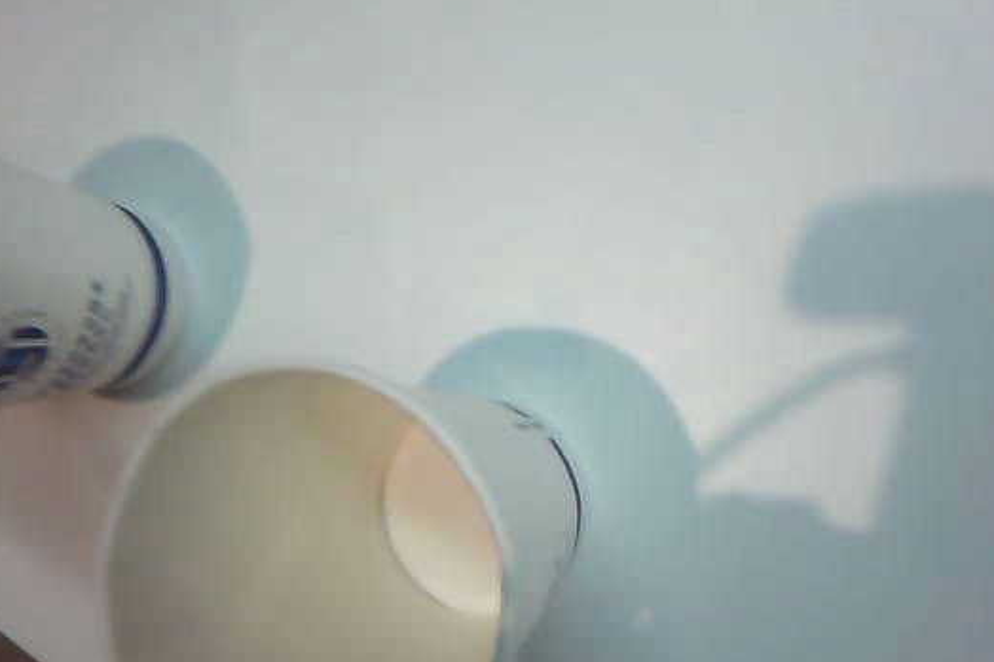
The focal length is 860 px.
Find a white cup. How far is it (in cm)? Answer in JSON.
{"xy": [340, 535], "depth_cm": 20.2}
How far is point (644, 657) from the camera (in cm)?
19.9
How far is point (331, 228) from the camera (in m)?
0.232
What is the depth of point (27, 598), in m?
0.268
